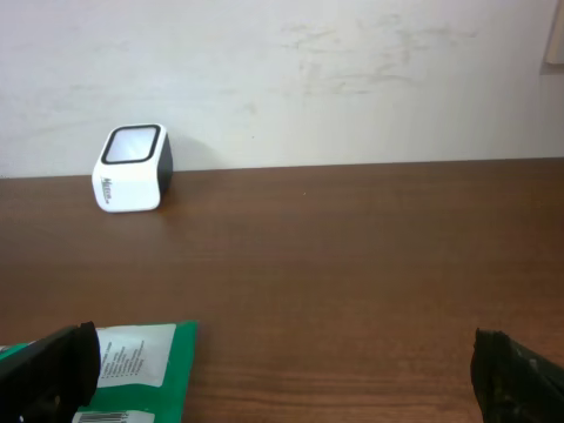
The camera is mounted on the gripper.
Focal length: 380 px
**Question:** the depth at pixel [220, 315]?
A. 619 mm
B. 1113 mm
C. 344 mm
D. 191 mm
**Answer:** C

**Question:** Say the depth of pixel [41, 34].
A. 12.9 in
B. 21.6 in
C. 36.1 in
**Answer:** B

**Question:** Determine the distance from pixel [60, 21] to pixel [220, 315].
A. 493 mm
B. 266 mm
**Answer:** A

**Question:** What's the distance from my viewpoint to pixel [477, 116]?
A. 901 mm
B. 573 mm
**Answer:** B

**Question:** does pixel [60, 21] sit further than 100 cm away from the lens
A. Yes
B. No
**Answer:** B

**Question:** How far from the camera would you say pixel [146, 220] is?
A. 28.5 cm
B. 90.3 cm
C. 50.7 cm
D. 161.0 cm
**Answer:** C

